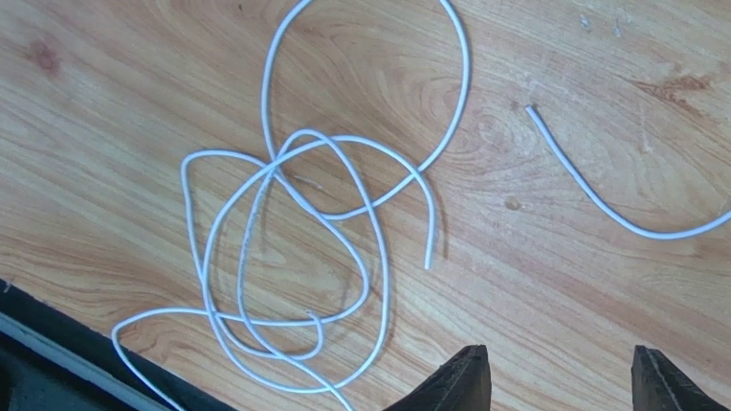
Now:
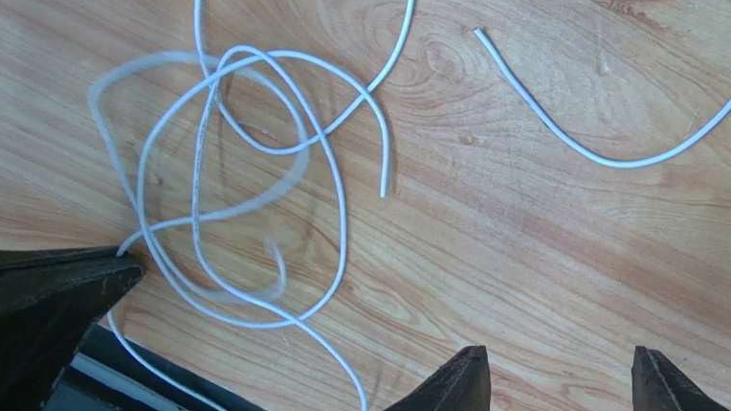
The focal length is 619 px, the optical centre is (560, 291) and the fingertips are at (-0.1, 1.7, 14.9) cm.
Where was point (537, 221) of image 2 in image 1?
[575, 283]
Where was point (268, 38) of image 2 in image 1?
[330, 104]
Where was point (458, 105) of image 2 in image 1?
[506, 173]
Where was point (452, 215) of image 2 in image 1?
[494, 273]
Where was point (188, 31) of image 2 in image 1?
[255, 95]
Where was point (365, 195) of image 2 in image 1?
[412, 251]
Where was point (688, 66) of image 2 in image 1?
[724, 150]
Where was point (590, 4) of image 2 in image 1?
[635, 89]
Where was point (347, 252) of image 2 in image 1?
[390, 302]
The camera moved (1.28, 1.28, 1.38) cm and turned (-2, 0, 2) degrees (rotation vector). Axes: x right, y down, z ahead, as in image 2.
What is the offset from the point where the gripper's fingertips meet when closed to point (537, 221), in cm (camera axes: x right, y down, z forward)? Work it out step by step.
Match in image 1: (575, 283)
Lens distortion: small
Without the rotation = (575, 283) rotated by (2, 0, -2) degrees = (574, 261)
Disparity in y = 261 − 221 = 40 px
Pixels from centre = 261 − 291 = -30 px
Depth = (focal length × move down − pixels from centre × move ahead) / disparity = (619 × 1.28 − (-30) × 1.38) / 40 = (792.32 − (-41.4)) / 40 = 833.72 / 40 = 20.8 cm
Right of the camera = (x − centre x) × depth / focal length = (537 − 560) × 20.8 / 619 = -0.8 cm
Down from the camera = (y − centre y) × depth / focal length = (221 − 291) × 20.8 / 619 = -2.4 cm
From the fingertips = (right, down, depth) − fingertips = (-0.8, -2.4, 20.8) − (-0.1, 1.7, 14.9) = (-0.7, -4.1, 5.9) cm
Between the fingers? no
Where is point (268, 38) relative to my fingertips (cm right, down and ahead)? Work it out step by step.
Match in image 1: (330, 104)
Lens distortion: small
Without the rotation = (330, 104) rotated by (2, 0, -2) degrees = (321, 88)
Disparity in x = 321 − 268 = 53 px
Pixels from centre = 321 − 560 = -239 px
Depth = (focal length × move right − pixels from centre × move ahead) / disparity = (619 × 1.28 − (-239) × 1.38) / 53 = (792.32 − (-329.82)) / 53 = 1122.14 / 53 = 21.2 cm
Right of the camera ≈ -10.1 cm
Down from the camera ≈ -8.7 cm
From the fingertips = (right, down, depth) − fingertips = (-10.1, -8.7, 21.2) − (-0.1, 1.7, 14.9) = (-10.0, -10.4, 6.3) cm
Between the fingers? no
